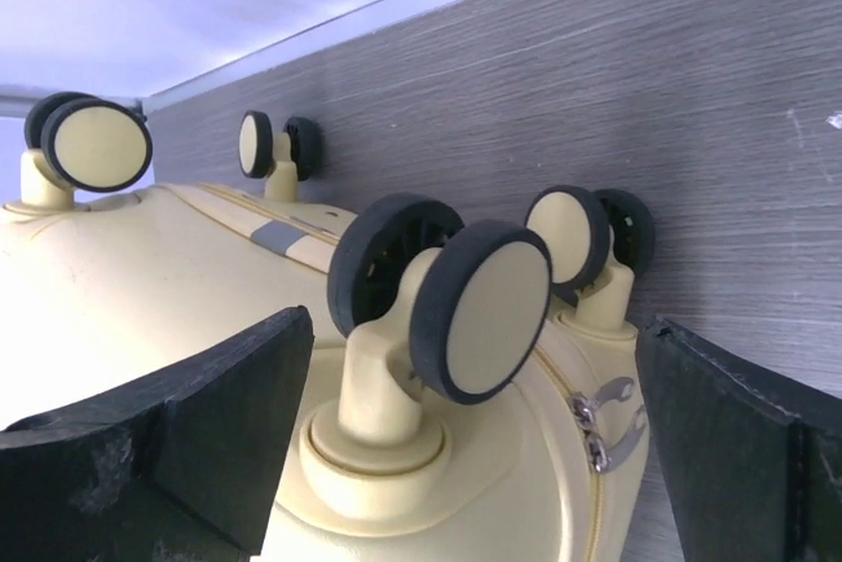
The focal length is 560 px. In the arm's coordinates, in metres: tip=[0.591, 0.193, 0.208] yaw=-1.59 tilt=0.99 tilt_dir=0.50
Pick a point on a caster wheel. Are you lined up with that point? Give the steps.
Caster wheel: at (483, 297)
Where the gripper would land if it went straight down: (470, 326)
Offset right in the picture ≈ 0.001 m
Offset up in the picture ≈ 0.008 m
Picture right, in the arm's axes = (cos(yaw), sin(yaw)) = (cos(-1.59), sin(-1.59)) = (-0.019, -1.000)
Picture up, in the arm's axes = (-sin(yaw), cos(yaw)) = (1.000, -0.019)
Move = offset right * picture right + offset up * picture up = 0.001 * (-0.019, -1.000) + 0.008 * (1.000, -0.019) = (0.008, -0.001) m
Goal = tip + move = (0.591, 0.193) + (0.008, -0.001) = (0.599, 0.192) m
Length of the move = sqrt(0.008^2 + (-0.001)^2) = 0.008 m
Lined up (within 0.02 m)? 0.008 < 0.02, so yes
